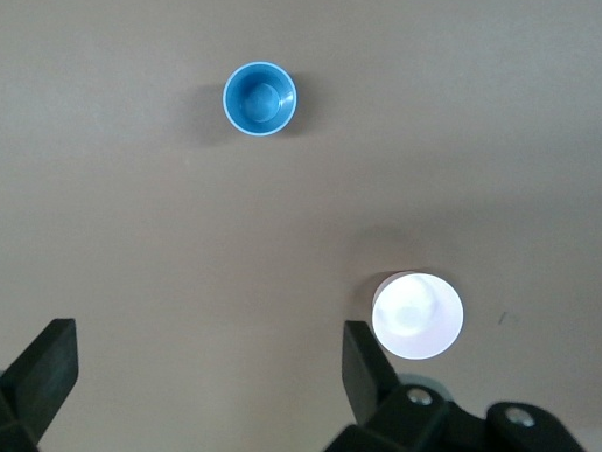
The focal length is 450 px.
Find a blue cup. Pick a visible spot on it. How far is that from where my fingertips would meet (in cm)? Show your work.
Where the fingertips would meet: at (209, 347), depth ≈ 16.4 cm
Blue cup: at (259, 98), depth ≈ 59.2 cm
Ahead = object depth - fingertip depth = 59.2 - 16.4 = 42.8 cm
Right of the fingertips ≈ 3.8 cm
Down from the fingertips ≈ -16.4 cm
Total distance = sqrt(ahead^2 + right^2 + down^2) = sqrt(42.8^2 + 3.8^2 + (-16.4)^2) = 46.0 cm
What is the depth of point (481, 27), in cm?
58.4
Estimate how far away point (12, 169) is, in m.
0.638
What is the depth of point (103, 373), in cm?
66.9
